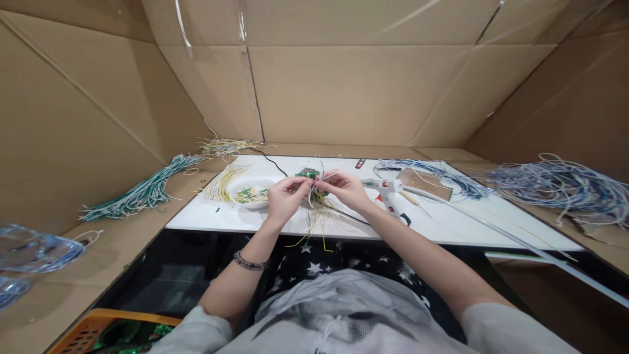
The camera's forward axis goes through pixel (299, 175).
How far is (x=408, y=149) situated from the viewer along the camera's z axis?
717mm

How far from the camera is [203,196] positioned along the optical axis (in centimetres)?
40.0

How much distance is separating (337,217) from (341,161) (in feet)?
1.115

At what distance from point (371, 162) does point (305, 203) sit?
37.0 cm

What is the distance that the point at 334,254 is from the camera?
1.341ft

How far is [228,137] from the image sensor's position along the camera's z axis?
0.756 metres

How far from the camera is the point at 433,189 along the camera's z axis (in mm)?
433

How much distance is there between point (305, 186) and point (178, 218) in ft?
1.007

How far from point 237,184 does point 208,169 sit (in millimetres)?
173

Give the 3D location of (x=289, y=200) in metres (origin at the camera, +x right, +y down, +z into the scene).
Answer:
(-0.019, 0.061, 0.280)

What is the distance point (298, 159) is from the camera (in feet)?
2.016

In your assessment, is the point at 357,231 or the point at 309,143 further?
the point at 309,143

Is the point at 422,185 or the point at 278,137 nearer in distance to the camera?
the point at 422,185

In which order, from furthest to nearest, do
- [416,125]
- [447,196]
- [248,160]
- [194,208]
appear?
[416,125], [248,160], [447,196], [194,208]

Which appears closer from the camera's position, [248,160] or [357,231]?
[357,231]

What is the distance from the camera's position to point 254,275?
0.864ft

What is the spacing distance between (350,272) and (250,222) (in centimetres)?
29.9

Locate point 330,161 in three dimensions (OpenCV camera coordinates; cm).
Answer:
(11.9, -7.3, 61.0)

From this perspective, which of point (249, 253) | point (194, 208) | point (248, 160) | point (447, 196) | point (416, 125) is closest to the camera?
point (249, 253)

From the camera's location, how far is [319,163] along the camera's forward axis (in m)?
0.591

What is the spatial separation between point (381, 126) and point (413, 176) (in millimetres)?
376

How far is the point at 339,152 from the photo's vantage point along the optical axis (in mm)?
677

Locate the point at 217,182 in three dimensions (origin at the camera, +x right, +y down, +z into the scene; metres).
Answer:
(-0.241, 0.027, 0.448)
